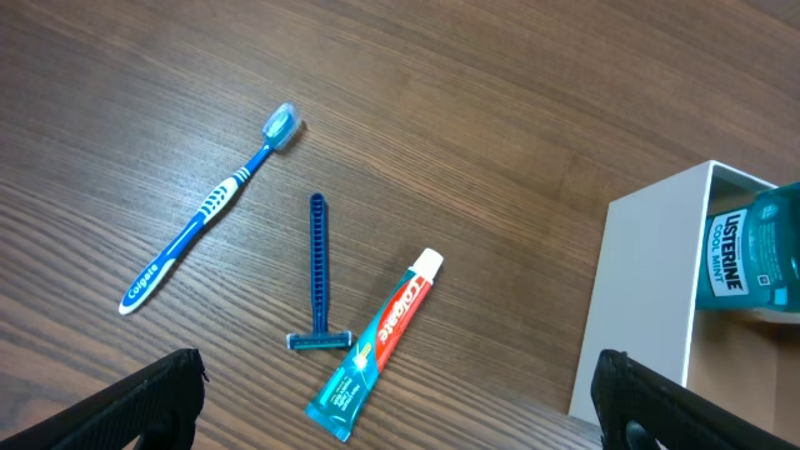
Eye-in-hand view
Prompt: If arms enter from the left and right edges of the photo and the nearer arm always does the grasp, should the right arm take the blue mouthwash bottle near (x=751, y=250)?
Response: yes

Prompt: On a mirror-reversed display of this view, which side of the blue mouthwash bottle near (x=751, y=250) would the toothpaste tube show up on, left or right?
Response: right

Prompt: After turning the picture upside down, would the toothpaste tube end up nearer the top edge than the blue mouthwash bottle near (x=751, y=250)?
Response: yes

